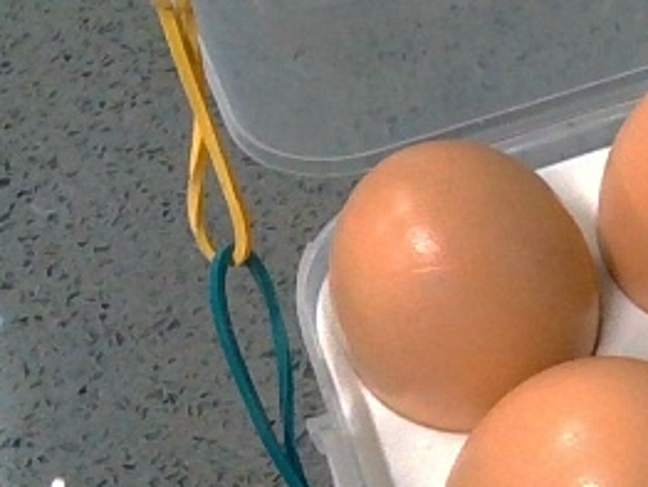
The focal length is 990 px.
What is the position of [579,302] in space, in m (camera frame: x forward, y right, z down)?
(0.142, 0.038, 0.009)

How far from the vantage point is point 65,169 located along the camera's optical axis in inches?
9.67

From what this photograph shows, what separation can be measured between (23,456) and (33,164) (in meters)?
0.078

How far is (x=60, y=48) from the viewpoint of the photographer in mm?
274

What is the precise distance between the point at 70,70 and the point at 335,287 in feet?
0.479

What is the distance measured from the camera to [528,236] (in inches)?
5.36

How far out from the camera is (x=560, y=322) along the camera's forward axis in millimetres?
138

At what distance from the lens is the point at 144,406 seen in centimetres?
20.0

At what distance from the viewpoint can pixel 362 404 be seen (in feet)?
0.498

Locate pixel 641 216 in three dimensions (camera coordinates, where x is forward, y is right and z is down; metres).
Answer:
(0.146, 0.048, -0.004)

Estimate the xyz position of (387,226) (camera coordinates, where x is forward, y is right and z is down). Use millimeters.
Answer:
(137, 9, -2)

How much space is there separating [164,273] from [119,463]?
0.044m

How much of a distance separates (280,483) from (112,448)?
0.114ft

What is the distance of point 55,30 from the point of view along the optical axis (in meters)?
0.279

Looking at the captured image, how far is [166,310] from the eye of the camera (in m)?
0.213

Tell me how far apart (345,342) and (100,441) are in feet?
0.225

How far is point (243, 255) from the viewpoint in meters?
0.140
